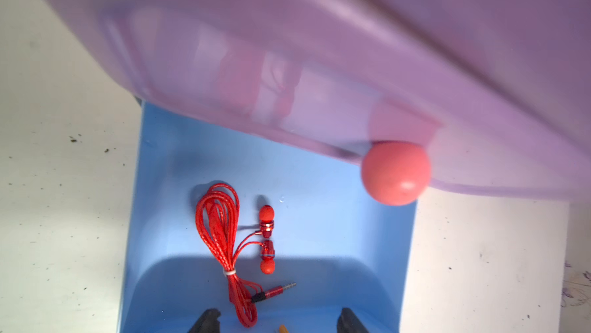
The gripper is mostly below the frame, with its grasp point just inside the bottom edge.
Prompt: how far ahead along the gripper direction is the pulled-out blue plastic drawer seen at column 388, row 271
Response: That'd be 8 centimeters.

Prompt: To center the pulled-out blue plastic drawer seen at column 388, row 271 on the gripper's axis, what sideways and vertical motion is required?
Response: In the gripper's own frame, pointing the fingers straight at the pulled-out blue plastic drawer seen at column 388, row 271 calls for a shift of 10 centimeters right and 6 centimeters down.

